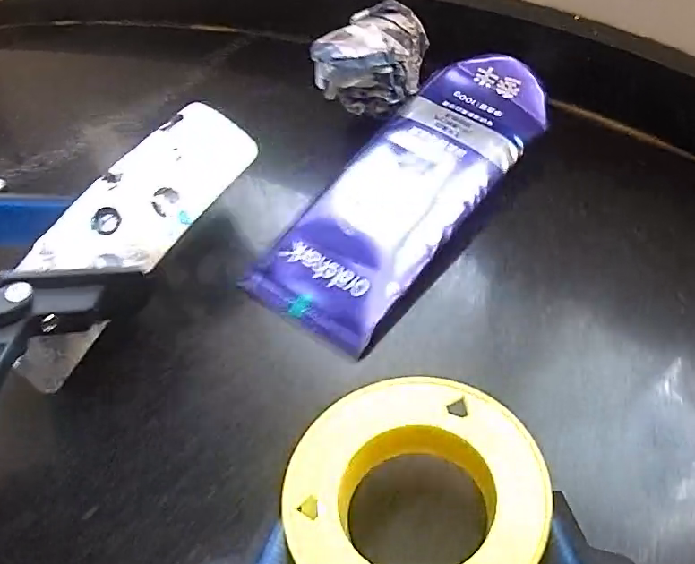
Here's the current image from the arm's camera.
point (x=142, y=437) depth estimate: 165 mm
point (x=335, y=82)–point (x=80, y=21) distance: 353 mm
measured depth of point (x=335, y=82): 208 mm
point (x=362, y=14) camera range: 225 mm
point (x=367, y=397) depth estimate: 119 mm
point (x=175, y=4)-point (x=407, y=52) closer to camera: point (x=407, y=52)
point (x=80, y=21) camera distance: 413 mm
